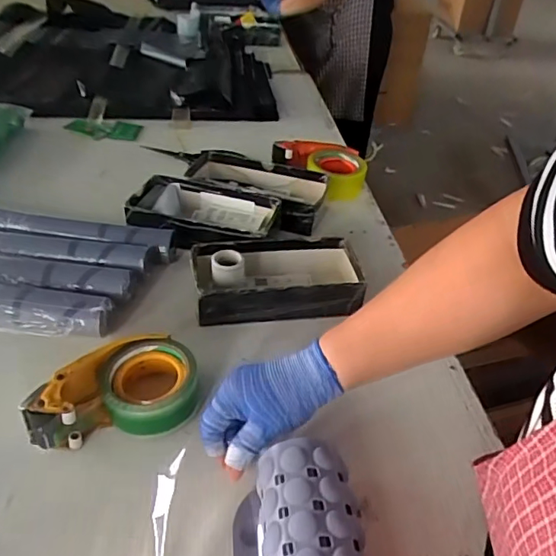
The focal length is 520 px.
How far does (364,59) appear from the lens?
222.6 centimetres

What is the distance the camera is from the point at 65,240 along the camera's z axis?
0.711m

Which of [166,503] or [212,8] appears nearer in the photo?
[166,503]

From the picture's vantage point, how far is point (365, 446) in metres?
0.531

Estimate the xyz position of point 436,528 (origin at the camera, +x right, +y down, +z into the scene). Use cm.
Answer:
(14.3, 22.7, 46.8)

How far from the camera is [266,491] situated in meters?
0.427

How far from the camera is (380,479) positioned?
0.504 m

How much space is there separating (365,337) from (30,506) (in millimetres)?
332

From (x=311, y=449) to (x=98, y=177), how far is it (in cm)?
77.6

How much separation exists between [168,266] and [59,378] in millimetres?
273

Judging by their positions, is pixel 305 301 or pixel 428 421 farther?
pixel 305 301

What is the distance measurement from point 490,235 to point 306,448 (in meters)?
0.230

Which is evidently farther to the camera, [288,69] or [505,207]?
[288,69]

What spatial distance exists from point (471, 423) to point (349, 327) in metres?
0.215

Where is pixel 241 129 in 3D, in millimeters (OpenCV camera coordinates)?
(-88, -351, 1222)

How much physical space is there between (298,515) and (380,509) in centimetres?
11.9

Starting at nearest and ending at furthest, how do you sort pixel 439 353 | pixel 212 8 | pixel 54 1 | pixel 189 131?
1. pixel 439 353
2. pixel 189 131
3. pixel 54 1
4. pixel 212 8

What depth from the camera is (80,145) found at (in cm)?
105.9

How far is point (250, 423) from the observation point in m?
0.467

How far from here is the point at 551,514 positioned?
23.4 centimetres

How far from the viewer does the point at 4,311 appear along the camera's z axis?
23.51 inches

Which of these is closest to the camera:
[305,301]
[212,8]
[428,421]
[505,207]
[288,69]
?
[505,207]

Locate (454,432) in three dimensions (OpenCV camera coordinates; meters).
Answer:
(0.190, 0.166, 0.556)
